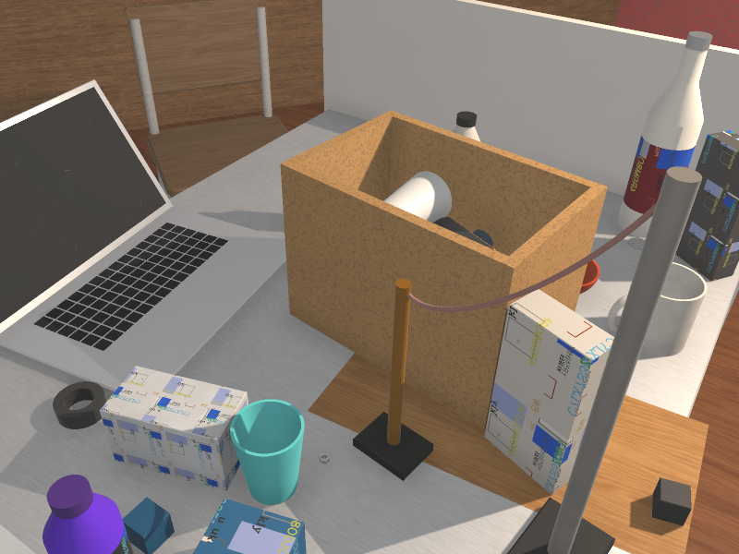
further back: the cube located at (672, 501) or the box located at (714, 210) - the box
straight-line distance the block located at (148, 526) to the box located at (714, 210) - 0.815 m
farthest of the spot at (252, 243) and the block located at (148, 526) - the spot at (252, 243)
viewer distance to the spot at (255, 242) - 1.011 m
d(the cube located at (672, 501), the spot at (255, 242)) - 0.639 m
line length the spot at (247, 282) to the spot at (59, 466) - 0.335 m
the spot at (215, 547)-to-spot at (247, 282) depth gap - 0.371 m
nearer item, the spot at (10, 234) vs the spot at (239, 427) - the spot at (239, 427)
